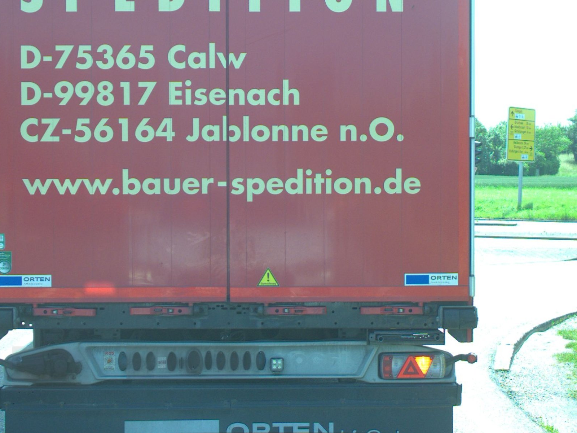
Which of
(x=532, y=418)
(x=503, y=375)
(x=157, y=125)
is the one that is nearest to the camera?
(x=157, y=125)

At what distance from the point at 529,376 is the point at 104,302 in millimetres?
5369

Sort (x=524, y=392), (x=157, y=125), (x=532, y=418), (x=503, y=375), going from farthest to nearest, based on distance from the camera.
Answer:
(x=503, y=375), (x=524, y=392), (x=532, y=418), (x=157, y=125)

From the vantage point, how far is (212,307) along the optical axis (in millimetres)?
6451

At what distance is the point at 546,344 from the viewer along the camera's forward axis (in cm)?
1263

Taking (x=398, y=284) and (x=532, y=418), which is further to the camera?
(x=532, y=418)

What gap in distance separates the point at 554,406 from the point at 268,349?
2.36 metres

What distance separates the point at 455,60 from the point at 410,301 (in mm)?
1245

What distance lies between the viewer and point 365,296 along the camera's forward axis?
630 cm

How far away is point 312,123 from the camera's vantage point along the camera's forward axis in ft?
20.8

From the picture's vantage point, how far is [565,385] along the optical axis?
404 inches

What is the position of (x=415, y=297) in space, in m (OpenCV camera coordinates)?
(0.65, 0.41, 6.34)

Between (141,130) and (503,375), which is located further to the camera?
(503,375)

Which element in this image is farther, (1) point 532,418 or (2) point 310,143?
(1) point 532,418

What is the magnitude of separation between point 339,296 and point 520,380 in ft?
14.8

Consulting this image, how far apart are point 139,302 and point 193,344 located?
2.22m

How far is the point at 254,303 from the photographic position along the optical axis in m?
6.33

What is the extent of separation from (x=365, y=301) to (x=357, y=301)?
46 millimetres

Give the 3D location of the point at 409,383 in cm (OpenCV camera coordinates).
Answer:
(64, 87, 651)

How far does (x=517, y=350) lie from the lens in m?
11.3

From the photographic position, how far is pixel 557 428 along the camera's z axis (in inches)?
330

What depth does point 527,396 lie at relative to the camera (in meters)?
9.69

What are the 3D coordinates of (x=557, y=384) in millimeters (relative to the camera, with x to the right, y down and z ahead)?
(2248, 1391, 10363)
